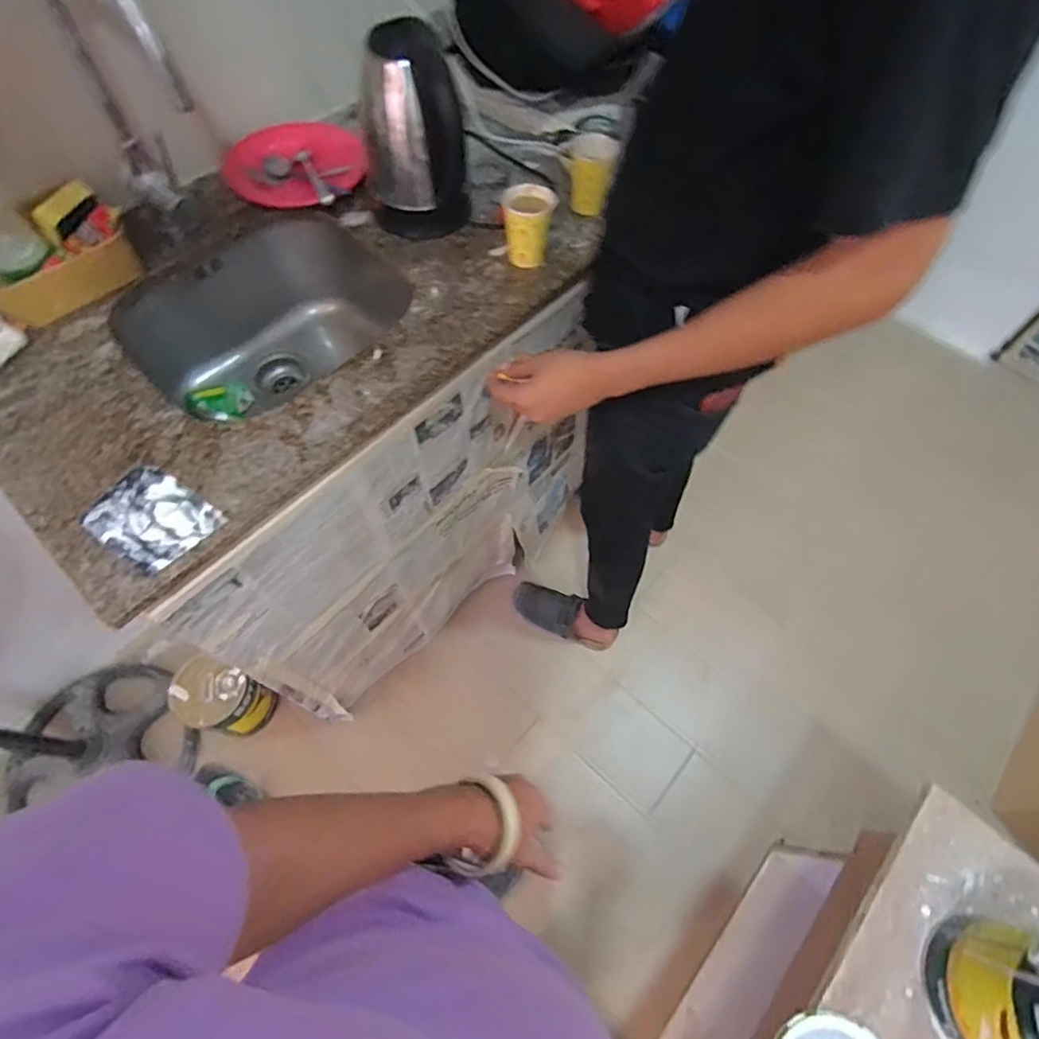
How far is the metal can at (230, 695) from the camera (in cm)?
131.5
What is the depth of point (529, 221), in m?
0.80
